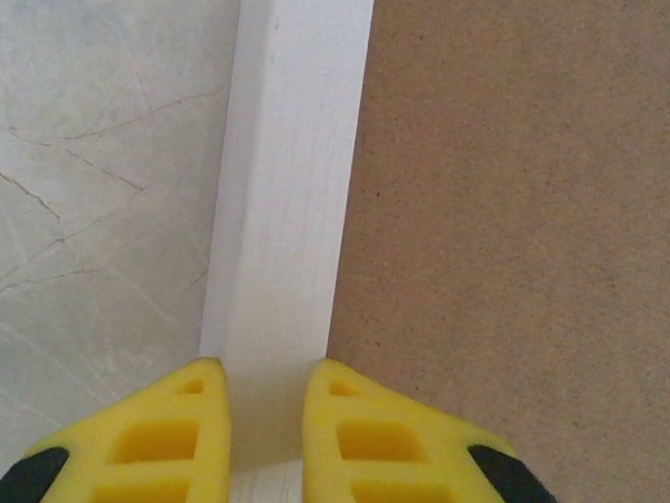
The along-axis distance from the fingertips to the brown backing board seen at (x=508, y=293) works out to three centimetres.
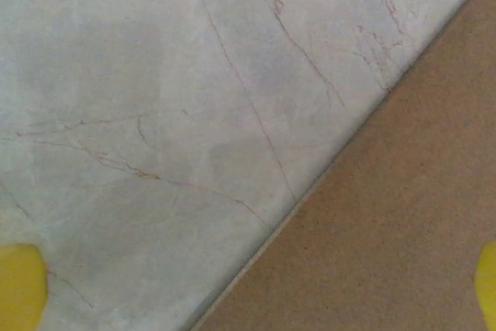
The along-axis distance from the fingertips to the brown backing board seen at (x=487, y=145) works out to four centimetres.
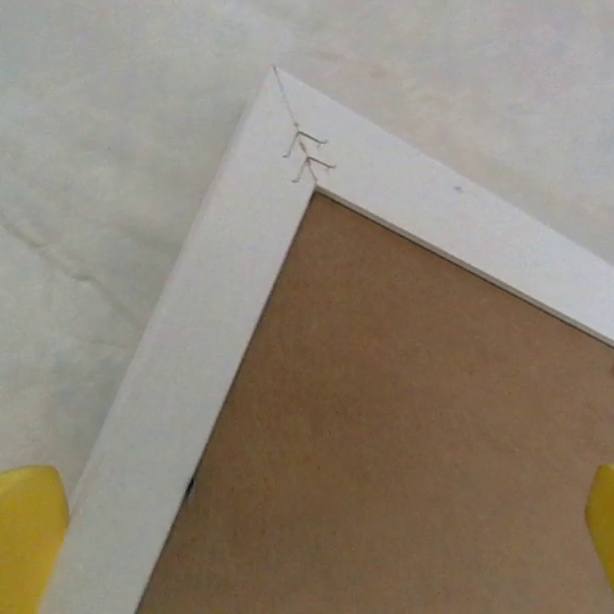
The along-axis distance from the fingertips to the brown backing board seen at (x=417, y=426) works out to four centimetres.
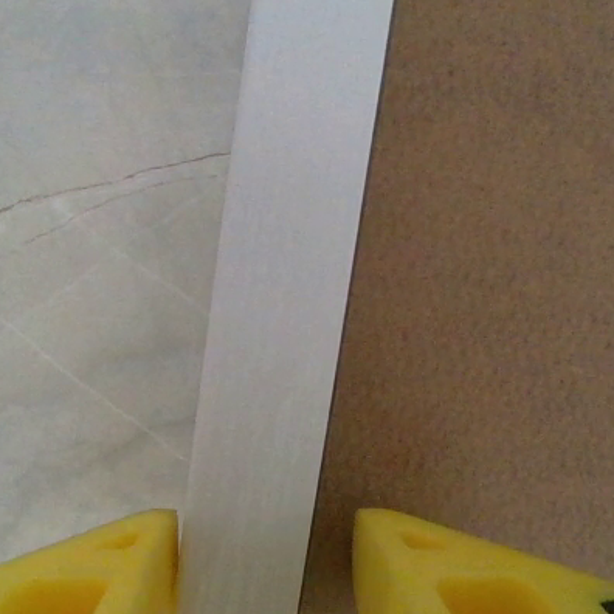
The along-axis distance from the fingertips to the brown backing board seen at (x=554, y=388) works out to three centimetres.
